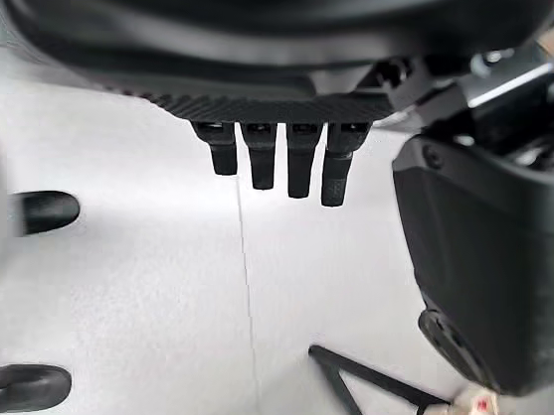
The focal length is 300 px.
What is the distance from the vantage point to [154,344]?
0.562 meters

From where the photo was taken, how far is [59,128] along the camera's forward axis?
515 mm

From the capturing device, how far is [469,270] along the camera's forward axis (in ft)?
0.250

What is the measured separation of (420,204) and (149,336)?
603 millimetres

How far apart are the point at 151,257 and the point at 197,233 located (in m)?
0.099

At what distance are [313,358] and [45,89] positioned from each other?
0.781 m

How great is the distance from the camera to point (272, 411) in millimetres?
674

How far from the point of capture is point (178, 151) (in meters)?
0.621

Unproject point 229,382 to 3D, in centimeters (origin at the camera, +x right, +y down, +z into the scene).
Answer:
(-9.9, 36.7, 62.7)

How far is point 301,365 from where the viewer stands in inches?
28.70

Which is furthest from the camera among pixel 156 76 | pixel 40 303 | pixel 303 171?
pixel 40 303

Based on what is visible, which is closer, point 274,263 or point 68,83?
point 68,83

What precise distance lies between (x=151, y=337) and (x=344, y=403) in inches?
19.07

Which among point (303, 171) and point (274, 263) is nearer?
point (303, 171)

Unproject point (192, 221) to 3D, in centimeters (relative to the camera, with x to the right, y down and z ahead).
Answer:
(-17.3, 2.9, 62.3)

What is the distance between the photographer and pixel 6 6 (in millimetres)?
49

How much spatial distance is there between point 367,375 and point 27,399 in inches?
23.09

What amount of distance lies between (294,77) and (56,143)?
0.589 m

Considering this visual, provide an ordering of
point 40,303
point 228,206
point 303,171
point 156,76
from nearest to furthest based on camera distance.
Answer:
point 156,76 < point 303,171 < point 40,303 < point 228,206

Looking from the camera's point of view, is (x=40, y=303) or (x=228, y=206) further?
(x=228, y=206)

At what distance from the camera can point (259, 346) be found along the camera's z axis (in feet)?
2.209

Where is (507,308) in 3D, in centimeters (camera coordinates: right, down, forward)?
(6.1, 2.7, 7.9)

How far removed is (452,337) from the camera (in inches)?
3.89
